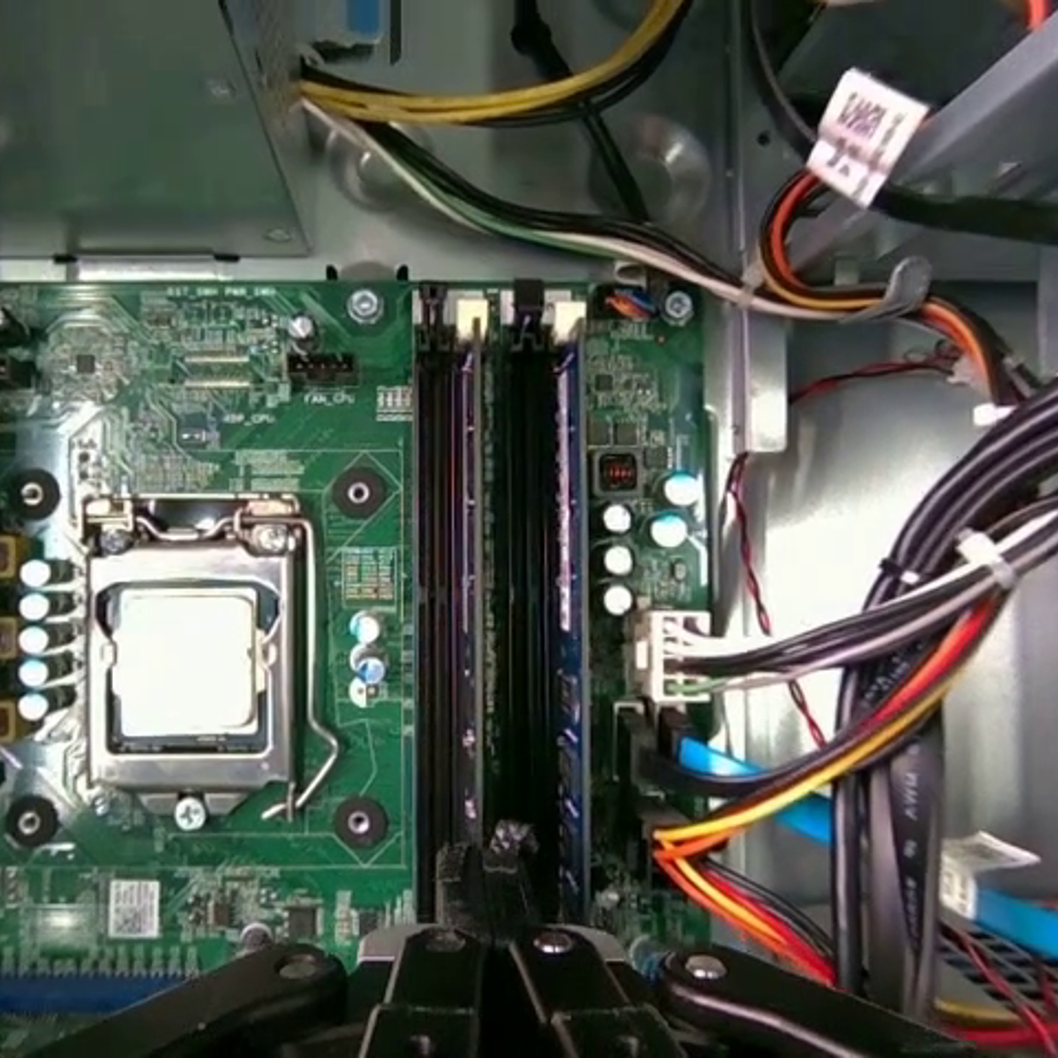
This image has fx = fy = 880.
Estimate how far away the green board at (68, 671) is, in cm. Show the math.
Real size ≈ 15.8 cm
Opposite edges: (68, 285), (68, 973)
Size in pixels = 973 - 285 = 688 px
Depth = focal length · real size / size in pixels = 880 · 15.8 / 688 = 20.2 cm
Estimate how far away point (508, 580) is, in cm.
19.9
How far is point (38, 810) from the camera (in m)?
0.198
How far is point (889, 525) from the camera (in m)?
0.221
